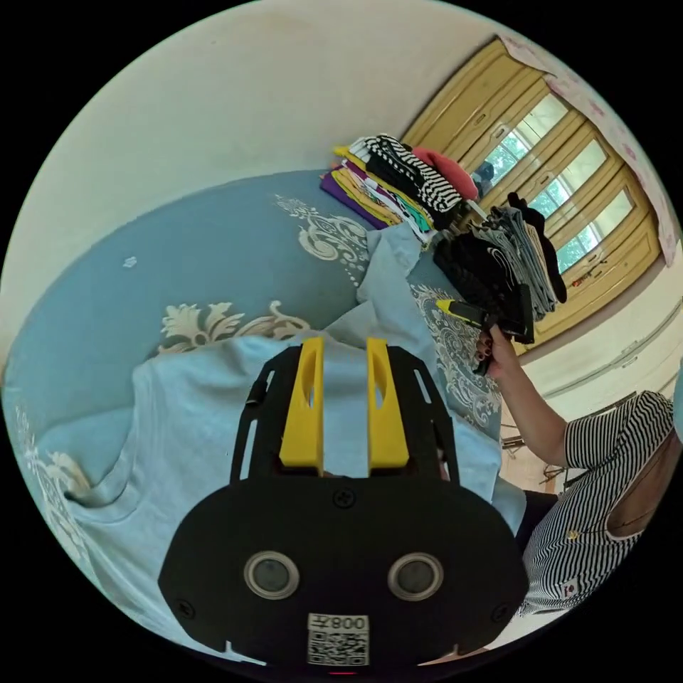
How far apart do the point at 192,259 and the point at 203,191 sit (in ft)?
0.819

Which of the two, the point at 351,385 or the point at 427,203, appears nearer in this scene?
the point at 351,385

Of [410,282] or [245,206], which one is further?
[410,282]

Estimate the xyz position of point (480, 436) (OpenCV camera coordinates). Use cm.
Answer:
(28.3, 18.5, 33.2)

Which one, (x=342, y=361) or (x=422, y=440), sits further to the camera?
(x=342, y=361)

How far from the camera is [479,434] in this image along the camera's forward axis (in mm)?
332

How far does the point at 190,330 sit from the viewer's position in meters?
0.203

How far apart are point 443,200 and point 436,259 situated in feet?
0.770

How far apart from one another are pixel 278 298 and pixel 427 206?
461 mm

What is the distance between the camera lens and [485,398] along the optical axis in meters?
0.410

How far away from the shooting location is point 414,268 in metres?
0.518

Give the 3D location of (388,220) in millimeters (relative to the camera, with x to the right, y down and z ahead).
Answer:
(132, -371, 512)

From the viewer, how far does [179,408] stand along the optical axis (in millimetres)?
162

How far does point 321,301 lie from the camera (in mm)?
315

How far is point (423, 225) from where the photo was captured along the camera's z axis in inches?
18.61

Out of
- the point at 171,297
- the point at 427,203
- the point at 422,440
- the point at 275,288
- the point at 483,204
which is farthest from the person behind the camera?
the point at 483,204

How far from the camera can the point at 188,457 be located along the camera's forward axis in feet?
0.482

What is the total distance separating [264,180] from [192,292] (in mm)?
437

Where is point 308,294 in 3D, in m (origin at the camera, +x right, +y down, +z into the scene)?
(-0.057, -0.083, 0.309)

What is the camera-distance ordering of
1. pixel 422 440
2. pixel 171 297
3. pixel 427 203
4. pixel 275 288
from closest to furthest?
pixel 422 440 < pixel 171 297 < pixel 275 288 < pixel 427 203

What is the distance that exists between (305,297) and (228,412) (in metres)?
0.200

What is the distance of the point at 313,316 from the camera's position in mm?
296

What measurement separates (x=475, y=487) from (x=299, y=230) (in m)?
0.632
